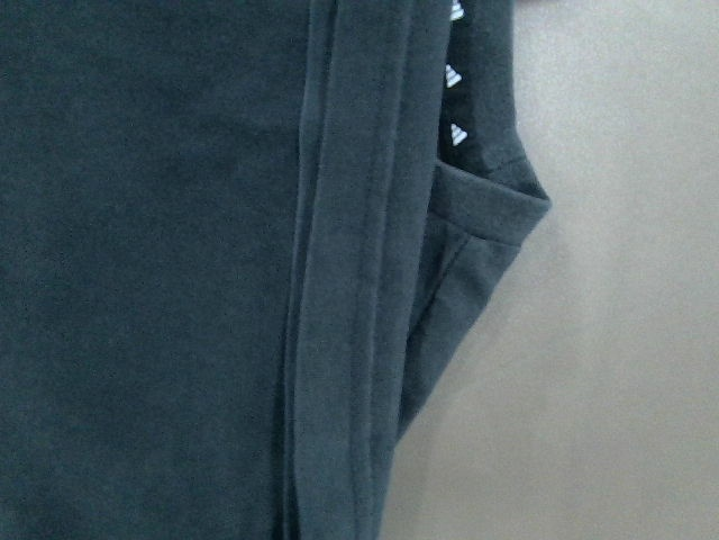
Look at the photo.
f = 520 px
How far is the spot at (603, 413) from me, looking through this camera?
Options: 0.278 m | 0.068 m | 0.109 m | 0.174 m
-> 0.174 m
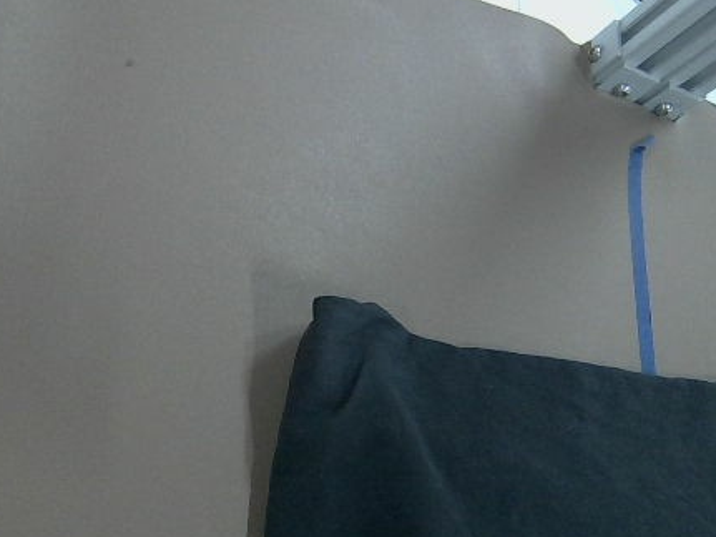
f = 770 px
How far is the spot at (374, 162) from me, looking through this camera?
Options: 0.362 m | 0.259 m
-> 0.362 m
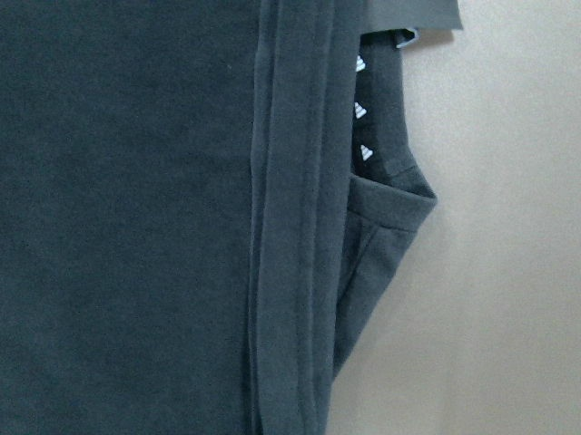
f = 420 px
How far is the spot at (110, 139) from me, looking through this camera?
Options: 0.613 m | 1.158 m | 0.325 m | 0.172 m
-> 0.172 m
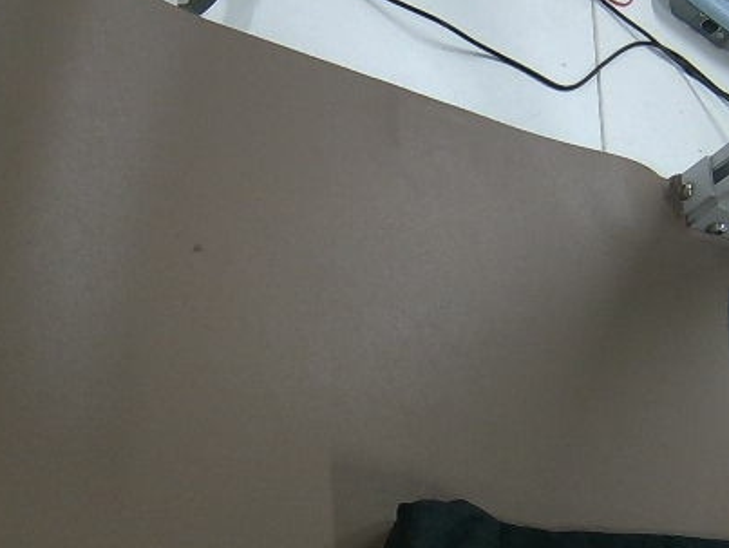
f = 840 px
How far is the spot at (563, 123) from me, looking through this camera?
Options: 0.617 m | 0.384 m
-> 0.617 m
